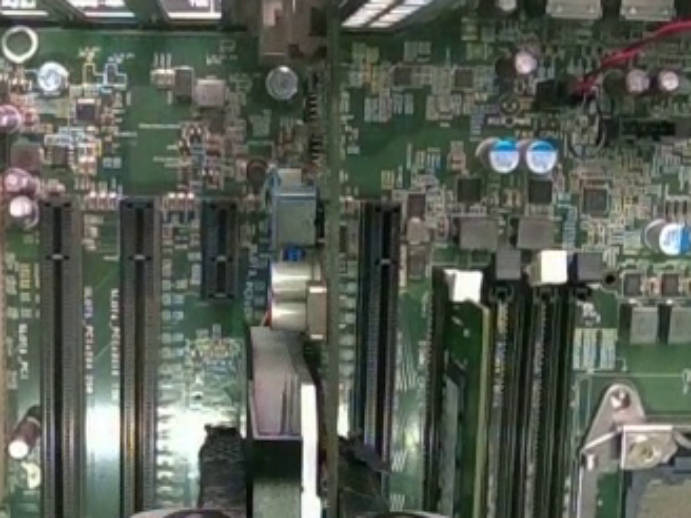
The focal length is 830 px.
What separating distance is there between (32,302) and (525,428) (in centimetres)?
13.5

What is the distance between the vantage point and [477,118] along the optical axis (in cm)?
21.8

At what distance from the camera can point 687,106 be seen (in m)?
0.225

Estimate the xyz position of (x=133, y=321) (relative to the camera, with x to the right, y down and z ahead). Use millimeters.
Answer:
(-55, 16, 213)

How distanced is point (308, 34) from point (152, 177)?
5.5 cm

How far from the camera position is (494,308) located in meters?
0.223

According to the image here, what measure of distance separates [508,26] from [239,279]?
0.095 meters

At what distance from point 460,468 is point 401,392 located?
2.4cm

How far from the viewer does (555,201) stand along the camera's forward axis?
224 millimetres

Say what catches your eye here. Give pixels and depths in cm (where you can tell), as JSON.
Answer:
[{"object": "green motherboard", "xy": [100, 129], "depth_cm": 20.5}, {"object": "gpu", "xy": [277, 422]}]

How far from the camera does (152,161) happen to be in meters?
0.208

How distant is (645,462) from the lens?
9.28 inches

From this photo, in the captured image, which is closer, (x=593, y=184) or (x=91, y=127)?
(x=91, y=127)

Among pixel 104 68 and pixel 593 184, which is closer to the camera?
pixel 104 68

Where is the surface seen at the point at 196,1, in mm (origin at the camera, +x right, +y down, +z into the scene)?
(-31, -55, 171)

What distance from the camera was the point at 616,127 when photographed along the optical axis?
0.223 metres

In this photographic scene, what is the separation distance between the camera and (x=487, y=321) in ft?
0.642
